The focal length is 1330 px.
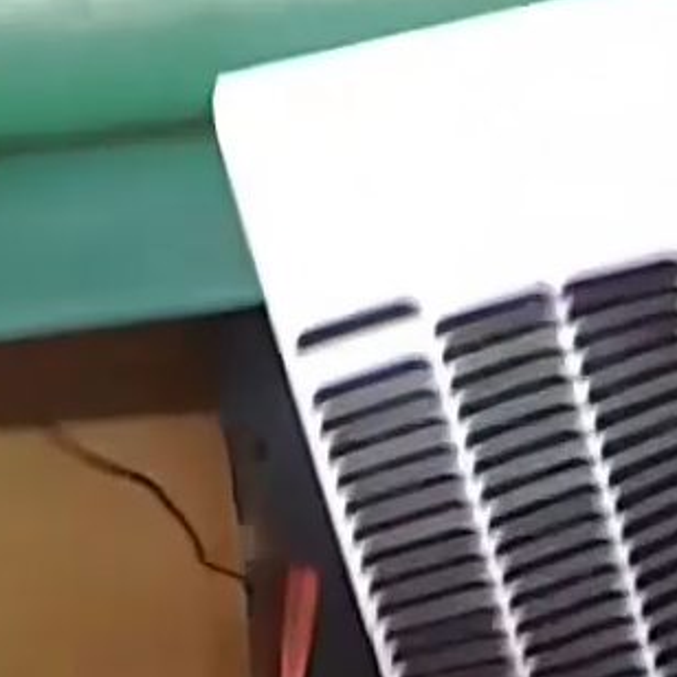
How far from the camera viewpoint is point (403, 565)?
0.406 metres

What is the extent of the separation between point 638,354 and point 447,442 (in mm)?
63

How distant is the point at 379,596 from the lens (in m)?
0.409

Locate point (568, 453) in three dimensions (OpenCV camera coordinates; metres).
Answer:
(0.070, 0.035, 0.401)

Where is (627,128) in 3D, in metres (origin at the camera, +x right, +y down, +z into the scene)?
(0.081, -0.059, 0.363)

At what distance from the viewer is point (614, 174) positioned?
37.0 centimetres

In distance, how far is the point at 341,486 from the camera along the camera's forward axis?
0.397 m

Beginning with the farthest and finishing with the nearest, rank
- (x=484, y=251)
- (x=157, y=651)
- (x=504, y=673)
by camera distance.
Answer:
(x=157, y=651) → (x=504, y=673) → (x=484, y=251)

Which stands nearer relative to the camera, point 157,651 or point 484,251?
point 484,251

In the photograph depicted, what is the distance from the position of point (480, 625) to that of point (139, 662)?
1.431 feet

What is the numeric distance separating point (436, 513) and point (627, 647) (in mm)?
76

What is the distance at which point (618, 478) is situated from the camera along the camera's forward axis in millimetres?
405

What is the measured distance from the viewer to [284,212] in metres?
0.366

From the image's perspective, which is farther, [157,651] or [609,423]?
[157,651]

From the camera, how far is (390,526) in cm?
40.2

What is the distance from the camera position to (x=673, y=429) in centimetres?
40.6

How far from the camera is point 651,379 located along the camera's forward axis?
399mm

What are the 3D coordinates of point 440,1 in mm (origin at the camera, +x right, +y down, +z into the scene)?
(30, -100, 387)

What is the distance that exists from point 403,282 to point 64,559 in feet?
1.502

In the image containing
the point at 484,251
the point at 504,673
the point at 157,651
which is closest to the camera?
the point at 484,251

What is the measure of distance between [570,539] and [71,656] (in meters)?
0.447

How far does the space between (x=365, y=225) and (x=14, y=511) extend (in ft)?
1.466
